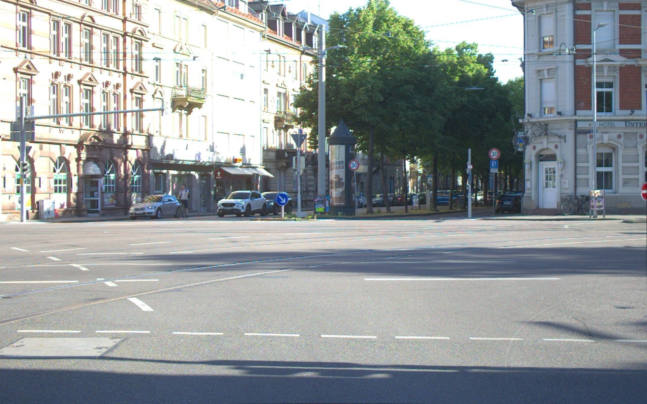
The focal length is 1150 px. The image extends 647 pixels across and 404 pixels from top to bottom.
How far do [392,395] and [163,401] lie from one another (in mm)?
1593

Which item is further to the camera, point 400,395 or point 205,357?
point 205,357

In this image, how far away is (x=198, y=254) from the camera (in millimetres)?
22165

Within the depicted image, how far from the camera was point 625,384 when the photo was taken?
8.63 metres

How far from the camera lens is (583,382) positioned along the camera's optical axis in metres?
8.73

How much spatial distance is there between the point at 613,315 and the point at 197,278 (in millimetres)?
6350

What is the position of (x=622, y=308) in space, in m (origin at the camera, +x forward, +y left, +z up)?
(13.74, -3.58, -1.31)

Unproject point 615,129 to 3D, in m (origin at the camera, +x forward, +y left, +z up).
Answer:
(57.44, -14.65, 3.39)

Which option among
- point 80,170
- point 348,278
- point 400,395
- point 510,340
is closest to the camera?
point 400,395

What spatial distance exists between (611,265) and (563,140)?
129 feet

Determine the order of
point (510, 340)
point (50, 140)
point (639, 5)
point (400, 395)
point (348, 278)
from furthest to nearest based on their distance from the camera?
1. point (50, 140)
2. point (639, 5)
3. point (348, 278)
4. point (510, 340)
5. point (400, 395)

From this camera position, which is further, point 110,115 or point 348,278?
point 110,115

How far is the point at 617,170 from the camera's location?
5790cm

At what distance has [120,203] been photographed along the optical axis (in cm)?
7217

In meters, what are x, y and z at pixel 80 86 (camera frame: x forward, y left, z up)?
(67.12, 14.02, 6.46)

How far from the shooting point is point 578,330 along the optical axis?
11.6m

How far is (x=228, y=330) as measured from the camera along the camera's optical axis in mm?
11258

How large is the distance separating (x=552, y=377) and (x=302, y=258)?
1234 cm

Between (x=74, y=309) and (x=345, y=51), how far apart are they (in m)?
57.7

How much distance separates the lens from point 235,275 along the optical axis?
1734 cm

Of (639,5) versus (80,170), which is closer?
(639,5)

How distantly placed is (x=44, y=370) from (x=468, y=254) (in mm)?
14657

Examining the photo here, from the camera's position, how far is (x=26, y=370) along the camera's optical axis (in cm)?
864
